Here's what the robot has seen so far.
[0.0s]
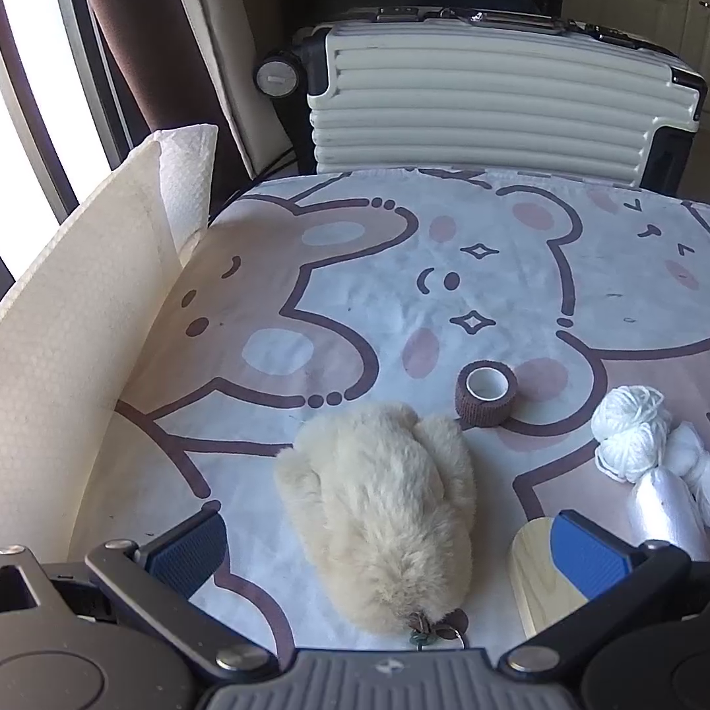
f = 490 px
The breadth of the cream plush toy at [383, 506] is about 0.11m.
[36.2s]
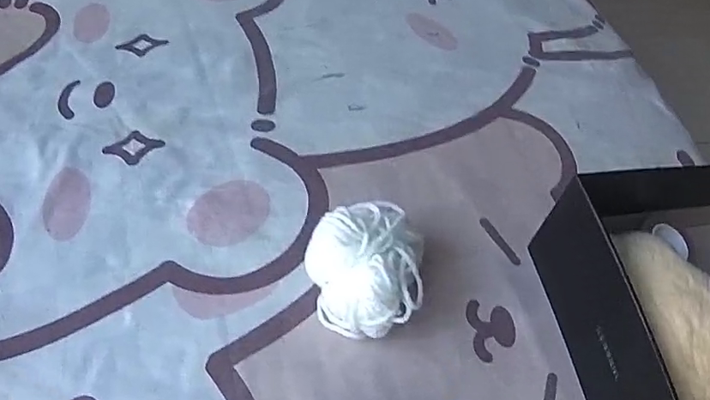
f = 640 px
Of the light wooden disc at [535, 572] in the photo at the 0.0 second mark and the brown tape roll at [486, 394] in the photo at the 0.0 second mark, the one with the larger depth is the brown tape roll.
